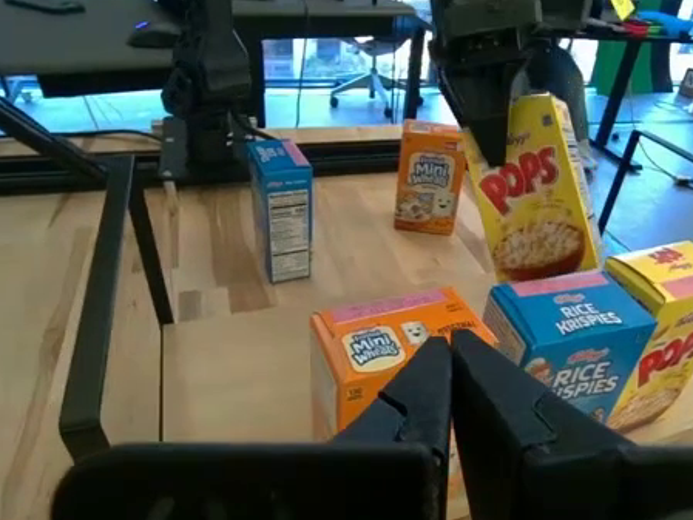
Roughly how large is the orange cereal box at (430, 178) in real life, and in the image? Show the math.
Physical span ≈ 12.8 cm
Endpoints: (424, 232), (437, 123)
Span in pixels = sqrt((437 - 424)^2 + (232 - 123)^2) = 110 px
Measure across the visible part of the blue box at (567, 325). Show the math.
Physical span ≈ 8.1 cm
Endpoints: (502, 284), (634, 367)
Span in pixels = sqrt((634 - 502)^2 + (367 - 284)^2) = 156 px
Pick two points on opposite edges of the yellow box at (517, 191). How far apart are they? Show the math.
Physical span ≈ 7.4 cm
Endpoints: (477, 201), (582, 177)
Span in pixels = sqrt((582 - 477)^2 + (201 - 177)^2) = 108 px
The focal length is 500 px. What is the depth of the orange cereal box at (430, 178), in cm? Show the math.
Distance = focal length * physical span / span in pixels = 500 * 12.8 / 110 = 58.2 cm
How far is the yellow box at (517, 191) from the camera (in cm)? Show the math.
Distance = focal length * physical span / span in pixels = 500 * 7.4 / 108 = 34.3 cm
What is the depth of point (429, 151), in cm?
55.1
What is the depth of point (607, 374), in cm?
25.4
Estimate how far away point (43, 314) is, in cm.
43.4
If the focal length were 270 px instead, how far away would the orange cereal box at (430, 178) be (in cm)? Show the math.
Distance = focal length * physical span / span in pixels = 270 * 12.8 / 110 = 31.4 cm
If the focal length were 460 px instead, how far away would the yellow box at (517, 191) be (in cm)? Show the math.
Distance = focal length * physical span / span in pixels = 460 * 7.4 / 108 = 31.5 cm
